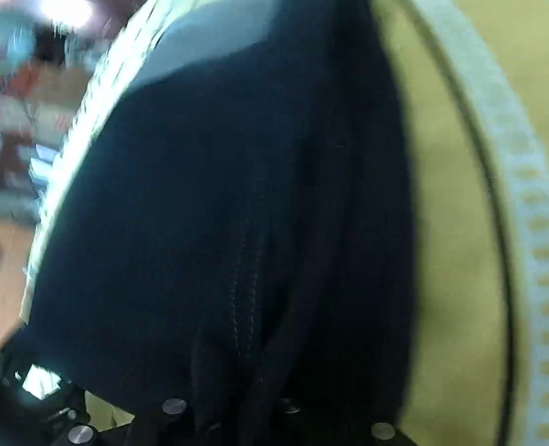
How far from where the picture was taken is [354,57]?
0.117m

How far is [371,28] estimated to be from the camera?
0.393 feet

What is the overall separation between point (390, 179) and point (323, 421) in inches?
3.05

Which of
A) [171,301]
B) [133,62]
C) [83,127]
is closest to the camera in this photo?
[171,301]

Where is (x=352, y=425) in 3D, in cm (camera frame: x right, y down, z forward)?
(2.3, 5.1, 6.4)

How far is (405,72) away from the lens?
4.20 inches

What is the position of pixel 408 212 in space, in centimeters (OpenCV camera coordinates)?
(4.3, -0.5, 9.2)

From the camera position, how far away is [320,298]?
9.4 cm

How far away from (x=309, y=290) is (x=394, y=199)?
4.1 cm

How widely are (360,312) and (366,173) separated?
0.152 feet

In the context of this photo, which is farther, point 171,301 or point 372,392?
point 171,301

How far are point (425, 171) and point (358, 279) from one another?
43mm

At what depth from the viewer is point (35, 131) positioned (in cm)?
133.5

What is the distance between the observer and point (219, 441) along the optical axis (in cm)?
6.7

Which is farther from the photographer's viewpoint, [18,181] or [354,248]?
[18,181]

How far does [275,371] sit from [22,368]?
0.758 ft

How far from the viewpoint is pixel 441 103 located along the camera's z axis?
0.307 ft

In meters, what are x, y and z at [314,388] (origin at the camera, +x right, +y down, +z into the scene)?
(0.015, 0.054, 0.089)

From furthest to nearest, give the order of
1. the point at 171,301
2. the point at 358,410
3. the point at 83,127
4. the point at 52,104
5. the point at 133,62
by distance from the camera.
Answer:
the point at 52,104 → the point at 83,127 → the point at 133,62 → the point at 171,301 → the point at 358,410

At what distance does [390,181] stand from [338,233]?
26 mm

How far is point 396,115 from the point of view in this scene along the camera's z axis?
10.4 cm

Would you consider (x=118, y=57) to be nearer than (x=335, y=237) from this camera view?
No

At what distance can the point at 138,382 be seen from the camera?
0.106m
